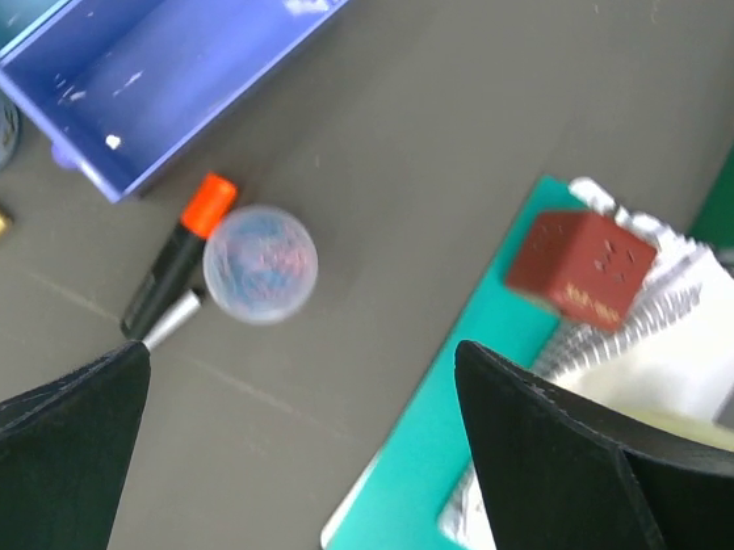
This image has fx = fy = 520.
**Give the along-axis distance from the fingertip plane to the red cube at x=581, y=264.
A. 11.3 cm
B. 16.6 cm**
A

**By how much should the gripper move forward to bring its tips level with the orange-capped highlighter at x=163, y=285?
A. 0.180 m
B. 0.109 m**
B

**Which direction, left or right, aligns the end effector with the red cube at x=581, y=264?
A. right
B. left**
A

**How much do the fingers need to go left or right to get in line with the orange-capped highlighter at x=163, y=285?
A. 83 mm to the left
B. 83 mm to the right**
A

